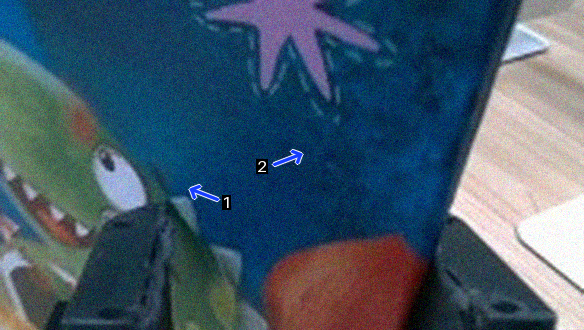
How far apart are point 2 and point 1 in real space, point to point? Approx. 20 millimeters.
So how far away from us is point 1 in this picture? Approx. 94 millimeters.
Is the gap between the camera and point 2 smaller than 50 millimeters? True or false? False.
